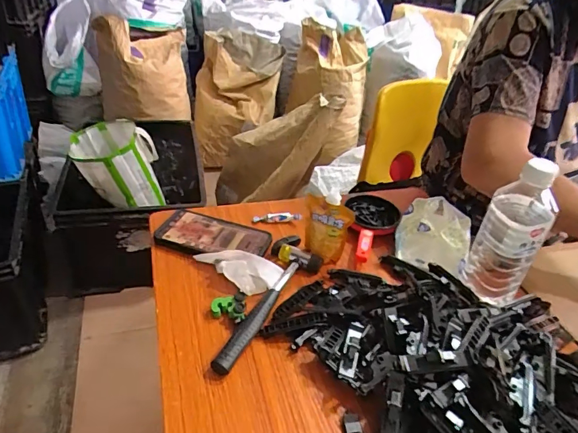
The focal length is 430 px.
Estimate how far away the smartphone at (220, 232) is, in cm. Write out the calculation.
Opposite edges: (161, 225), (265, 253)
Actual size across the view ≈ 15.8 cm
Size in the image = √((265 − 161)² + (253 − 225)²) = 108 px
Depth = focal length × actual size / size in the image = 430 × 15.8 / 108 = 62.9 cm
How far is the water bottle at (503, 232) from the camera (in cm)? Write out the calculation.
Opposite edges: (549, 160), (480, 298)
Actual size across the view ≈ 19.0 cm
Size in the image = √((549 − 480)² + (298 − 160)²) = 154 px
Depth = focal length × actual size / size in the image = 430 × 19.0 / 154 = 53.1 cm
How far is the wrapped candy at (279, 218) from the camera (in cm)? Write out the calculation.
Opposite edges: (252, 219), (301, 216)
Actual size across the view ≈ 8.0 cm
Size in the image = √((301 − 252)² + (219 − 216)²) = 49 px
Depth = focal length × actual size / size in the image = 430 × 8.0 / 49 = 70.2 cm
